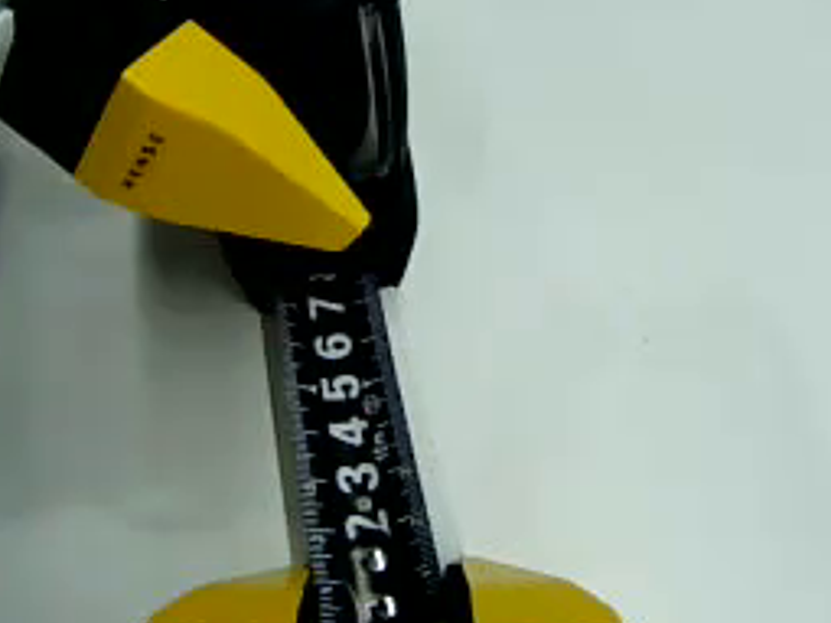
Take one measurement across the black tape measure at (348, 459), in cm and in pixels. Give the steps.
Physical size ≈ 2.4 cm
Edges: (291, 471), (412, 446)
Size in pixels = √((412 − 291)² + (471 − 446)²) = 124 px
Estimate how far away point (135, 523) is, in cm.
13.4
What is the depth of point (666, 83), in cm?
20.5
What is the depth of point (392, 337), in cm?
15.8
